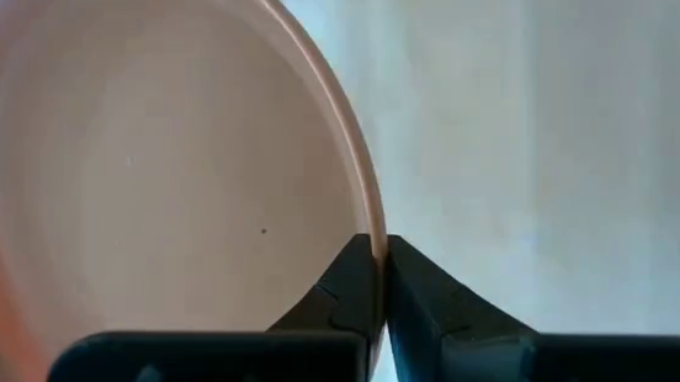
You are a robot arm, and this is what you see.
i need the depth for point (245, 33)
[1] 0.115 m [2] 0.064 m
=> 1
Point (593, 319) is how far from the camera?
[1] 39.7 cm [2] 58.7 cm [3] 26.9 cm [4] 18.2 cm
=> 4
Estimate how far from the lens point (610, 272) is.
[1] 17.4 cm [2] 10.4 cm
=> 1
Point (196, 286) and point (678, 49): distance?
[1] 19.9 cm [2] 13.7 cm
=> 1
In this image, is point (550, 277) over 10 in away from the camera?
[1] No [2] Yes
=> 1
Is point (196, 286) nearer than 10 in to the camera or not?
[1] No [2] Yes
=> 2
